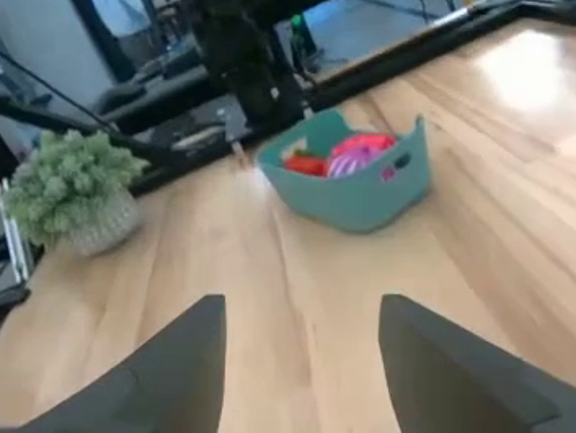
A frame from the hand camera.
1. Determine whether the spot at pixel (x=519, y=149) is located at a distance greater than 900mm from the camera.
no
2. distance camera the spot at pixel (x=152, y=108)
A rough figure will do.
roughly 1062mm
3. From the camera, how far is the tupperware near (x=350, y=198)? A rough figure will do.
roughly 404mm
4. is the spot at pixel (x=92, y=303) nearer to camera compared to the spot at pixel (x=423, y=169)
no
5. the spot at pixel (x=568, y=223) vs the spot at pixel (x=124, y=90), which is further away
the spot at pixel (x=124, y=90)
